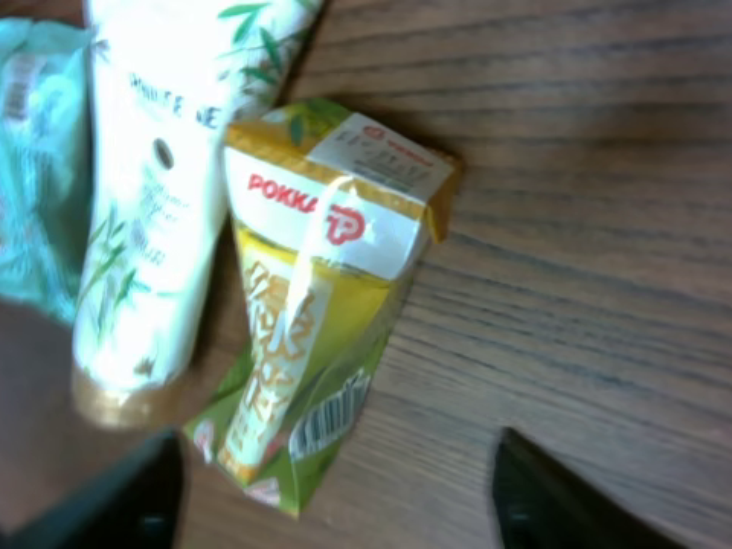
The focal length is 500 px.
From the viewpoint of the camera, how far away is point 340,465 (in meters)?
0.218

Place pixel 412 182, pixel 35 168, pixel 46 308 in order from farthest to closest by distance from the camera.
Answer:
pixel 46 308 → pixel 35 168 → pixel 412 182

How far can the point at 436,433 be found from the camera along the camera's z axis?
0.617 ft

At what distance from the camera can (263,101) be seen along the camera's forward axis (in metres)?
0.145

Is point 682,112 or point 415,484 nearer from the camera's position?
point 682,112

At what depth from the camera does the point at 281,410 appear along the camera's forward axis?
141 millimetres

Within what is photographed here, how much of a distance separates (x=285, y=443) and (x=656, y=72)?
139 mm

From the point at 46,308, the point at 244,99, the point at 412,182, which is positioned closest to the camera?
the point at 412,182

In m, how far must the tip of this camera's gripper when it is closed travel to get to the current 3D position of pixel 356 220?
0.050

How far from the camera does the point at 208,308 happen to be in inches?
8.51

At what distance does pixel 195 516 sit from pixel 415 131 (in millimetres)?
267

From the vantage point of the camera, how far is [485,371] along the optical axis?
0.169 m

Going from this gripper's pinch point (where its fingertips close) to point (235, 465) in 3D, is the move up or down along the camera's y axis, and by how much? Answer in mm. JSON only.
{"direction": "down", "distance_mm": 28}

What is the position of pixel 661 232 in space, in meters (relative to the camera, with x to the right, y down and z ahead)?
(0.075, -0.011, 0.131)

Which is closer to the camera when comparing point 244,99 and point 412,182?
point 412,182

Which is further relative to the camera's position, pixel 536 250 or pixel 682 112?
pixel 536 250

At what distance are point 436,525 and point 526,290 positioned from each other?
115 millimetres

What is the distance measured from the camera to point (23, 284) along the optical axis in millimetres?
225

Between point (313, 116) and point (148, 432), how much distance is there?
0.754ft

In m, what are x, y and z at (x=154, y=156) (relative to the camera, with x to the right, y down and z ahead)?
(-0.064, -0.036, 0.147)

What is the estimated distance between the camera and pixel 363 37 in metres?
0.143

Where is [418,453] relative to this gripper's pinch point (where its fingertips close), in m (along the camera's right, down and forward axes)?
(0.026, 0.036, 0.101)

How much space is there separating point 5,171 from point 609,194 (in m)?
0.228

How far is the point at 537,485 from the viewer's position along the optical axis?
7.5 cm

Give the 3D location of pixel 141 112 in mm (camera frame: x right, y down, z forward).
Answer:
(-67, -48, 142)

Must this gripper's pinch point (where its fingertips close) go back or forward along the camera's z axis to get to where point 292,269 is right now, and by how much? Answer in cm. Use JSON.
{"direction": "forward", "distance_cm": 2.4}
